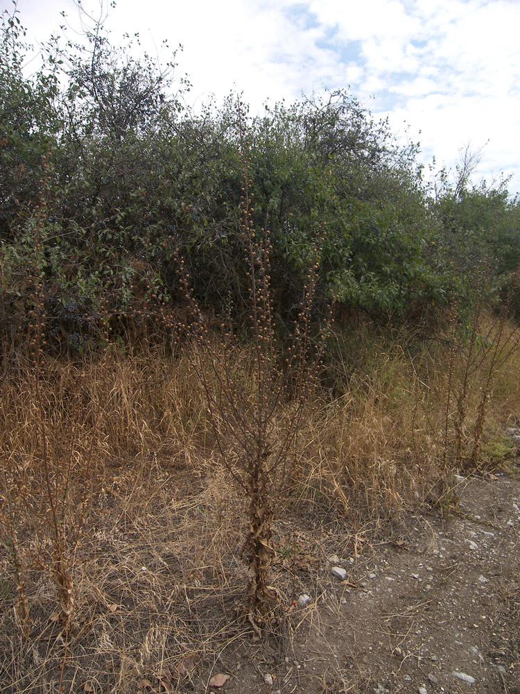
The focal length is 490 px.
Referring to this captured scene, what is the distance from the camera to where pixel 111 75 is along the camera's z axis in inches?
192

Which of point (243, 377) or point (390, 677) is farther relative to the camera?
point (243, 377)

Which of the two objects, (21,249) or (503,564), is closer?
(503,564)

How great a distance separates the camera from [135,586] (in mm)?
2338

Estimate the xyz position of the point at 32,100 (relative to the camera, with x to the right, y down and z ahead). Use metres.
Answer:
(-1.95, -2.11, 4.18)

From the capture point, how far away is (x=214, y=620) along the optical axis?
2.19 m

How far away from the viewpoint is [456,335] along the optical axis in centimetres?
491

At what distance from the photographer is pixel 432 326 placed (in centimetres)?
559

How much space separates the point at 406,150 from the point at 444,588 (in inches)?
238

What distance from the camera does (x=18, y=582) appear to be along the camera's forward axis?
192cm

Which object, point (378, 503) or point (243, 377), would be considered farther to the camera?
point (243, 377)

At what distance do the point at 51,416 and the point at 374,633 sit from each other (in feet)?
8.62

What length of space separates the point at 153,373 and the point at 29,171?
1957mm

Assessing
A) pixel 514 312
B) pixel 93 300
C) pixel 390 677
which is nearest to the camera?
pixel 390 677

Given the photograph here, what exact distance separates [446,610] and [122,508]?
1.84 meters

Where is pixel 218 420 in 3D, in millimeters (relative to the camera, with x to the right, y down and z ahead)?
(-228, 404, 2691)

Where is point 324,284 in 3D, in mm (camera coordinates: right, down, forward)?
(652, -631, 4898)

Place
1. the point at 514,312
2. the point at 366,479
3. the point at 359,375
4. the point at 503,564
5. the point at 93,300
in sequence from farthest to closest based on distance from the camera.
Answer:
the point at 514,312 > the point at 359,375 > the point at 93,300 > the point at 366,479 > the point at 503,564

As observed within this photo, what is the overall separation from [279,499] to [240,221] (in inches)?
101

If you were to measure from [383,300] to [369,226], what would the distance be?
77 cm

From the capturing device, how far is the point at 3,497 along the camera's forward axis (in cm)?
246

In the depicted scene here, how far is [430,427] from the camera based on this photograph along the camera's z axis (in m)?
3.76

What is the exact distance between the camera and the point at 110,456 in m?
3.46
